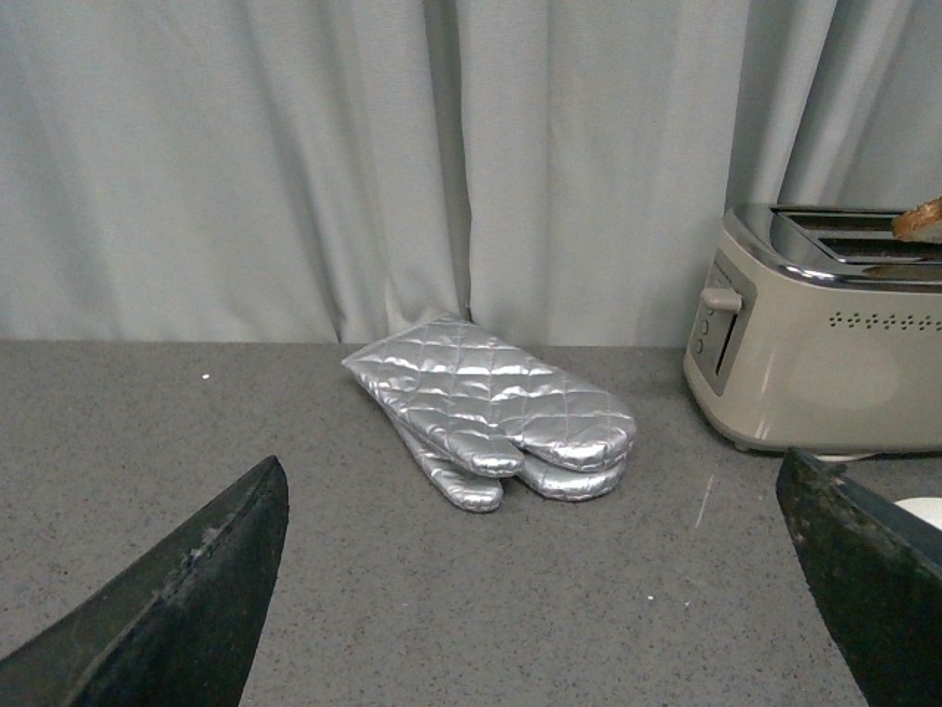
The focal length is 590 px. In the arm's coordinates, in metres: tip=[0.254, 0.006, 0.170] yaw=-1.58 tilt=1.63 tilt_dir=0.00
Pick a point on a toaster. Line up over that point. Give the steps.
Toaster: at (813, 354)
Spot straight below the gripper: below the image
Error right in the image ≈ 0.263 m
Error up in the image ≈ 0.330 m
Image right, in the arm's axes = (cos(yaw), sin(yaw)) = (cos(-1.58), sin(-1.58)) = (-0.009, -1.000)
Image up, in the arm's axes = (-sin(yaw), cos(yaw)) = (1.000, -0.009)
Move = error right × image right + error up × image up = 0.263 × (-0.009, -1.000) + 0.330 × (1.000, -0.009) = (0.328, -0.266) m
New position = tip + move = (0.254, 0.006) + (0.328, -0.266) = (0.582, -0.260) m
Distance to move = √(0.328² + (-0.266)²) = 0.422 m
Lined up before moving (within 0.02 m)? 0.422 ≥ 0.02, so no
